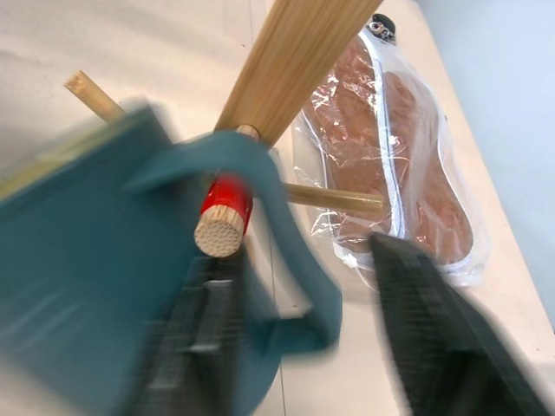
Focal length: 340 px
How much distance separates the camera from point 293,68? Tell me briefly.
=> The photo places point 293,68 at a depth of 9.1 cm.
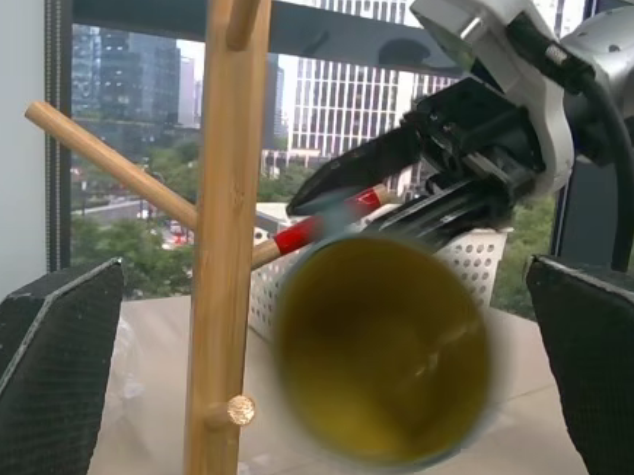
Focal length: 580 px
How much distance separates the camera from point 293,236? Tell me briefly.
=> The photo places point 293,236 at a depth of 20.8 cm.
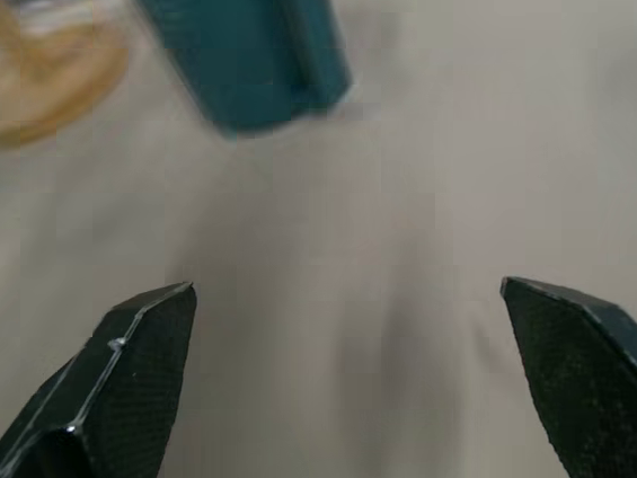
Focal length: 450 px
How much distance separates the camera from point 40,142? Tell me briefly.
=> The photo places point 40,142 at a depth of 24.9 cm.
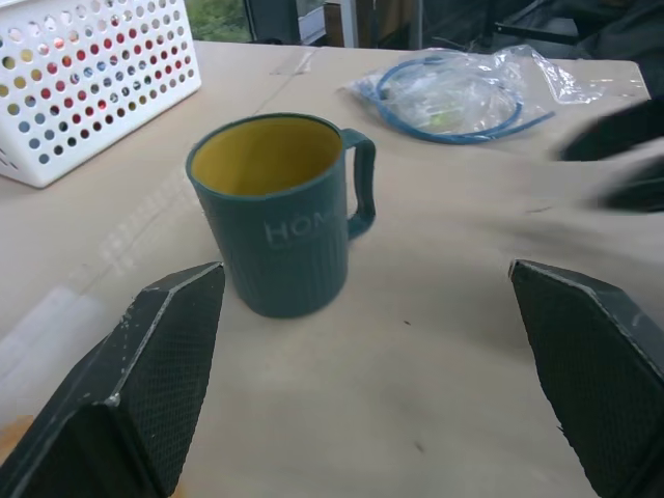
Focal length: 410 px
How much distance separates the camera from point 91,137? Tell me briefly.
=> The photo places point 91,137 at a depth of 38.3 cm.
